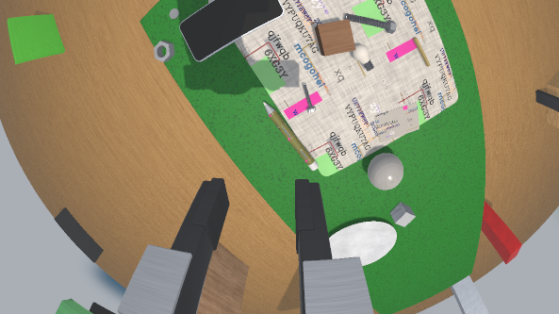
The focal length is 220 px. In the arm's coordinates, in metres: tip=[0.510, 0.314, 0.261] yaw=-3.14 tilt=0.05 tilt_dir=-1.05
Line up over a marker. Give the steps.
Marker: at (291, 137)
Spot straight below the gripper: (281, 102)
Offset right in the image ≈ 0.017 m
Offset up in the image ≈ -0.054 m
Image right, in the arm's axes = (cos(yaw), sin(yaw)) = (cos(-3.14), sin(-3.14)) = (-1.000, -0.002)
Image up, in the arm's axes = (-sin(yaw), cos(yaw)) = (0.002, -1.000)
Move = offset right * image right + offset up * image up = 0.017 * (-1.000, -0.002) + (-0.054) * (0.002, -1.000) = (-0.017, 0.054) m
New position = tip + move = (0.510, 0.314) + (-0.017, 0.054) = (0.493, 0.368) m
Distance to move = sqrt((-0.017)^2 + 0.054^2) = 0.057 m
Lined up already (within 0.02 m)? 0.057 >= 0.02, so no
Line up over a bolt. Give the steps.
Bolt: at (310, 107)
Spot straight below the gripper: (281, 102)
Offset right in the image ≈ 0.046 m
Offset up in the image ≈ -0.006 m
Image right, in the arm's axes = (cos(yaw), sin(yaw)) = (cos(-3.14), sin(-3.14)) = (-1.000, -0.002)
Image up, in the arm's axes = (-sin(yaw), cos(yaw)) = (0.002, -1.000)
Move = offset right * image right + offset up * image up = 0.046 * (-1.000, -0.002) + (-0.006) * (0.002, -1.000) = (-0.046, 0.006) m
New position = tip + move = (0.510, 0.314) + (-0.046, 0.006) = (0.464, 0.320) m
Distance to move = sqrt((-0.046)^2 + 0.006^2) = 0.046 m
Lined up already (within 0.02 m)? 0.046 >= 0.02, so no
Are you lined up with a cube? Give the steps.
Cube: at (335, 38)
Spot straight below the gripper: (281, 102)
Offset right in the image ≈ 0.075 m
Offset up in the image ≈ 0.101 m
Image right, in the arm's axes = (cos(yaw), sin(yaw)) = (cos(-3.14), sin(-3.14)) = (-1.000, -0.002)
Image up, in the arm's axes = (-sin(yaw), cos(yaw)) = (0.002, -1.000)
Move = offset right * image right + offset up * image up = 0.075 * (-1.000, -0.002) + 0.101 * (0.002, -1.000) = (-0.075, -0.101) m
New position = tip + move = (0.510, 0.314) + (-0.075, -0.101) = (0.435, 0.213) m
Distance to move = sqrt((-0.075)^2 + (-0.101)^2) = 0.126 m
Lined up (within 0.02 m)? 0.126 >= 0.02, so no
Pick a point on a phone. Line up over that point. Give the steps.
Phone: at (231, 17)
Spot straight below the gripper: (281, 102)
Offset right in the image ≈ -0.074 m
Offset up in the image ≈ 0.138 m
Image right, in the arm's axes = (cos(yaw), sin(yaw)) = (cos(-3.14), sin(-3.14)) = (-1.000, -0.002)
Image up, in the arm's axes = (-sin(yaw), cos(yaw)) = (0.002, -1.000)
Move = offset right * image right + offset up * image up = -0.074 * (-1.000, -0.002) + 0.138 * (0.002, -1.000) = (0.074, -0.138) m
New position = tip + move = (0.510, 0.314) + (0.074, -0.138) = (0.584, 0.176) m
Distance to move = sqrt(0.074^2 + (-0.138)^2) = 0.157 m
Lined up already (within 0.02 m)? 0.157 >= 0.02, so no
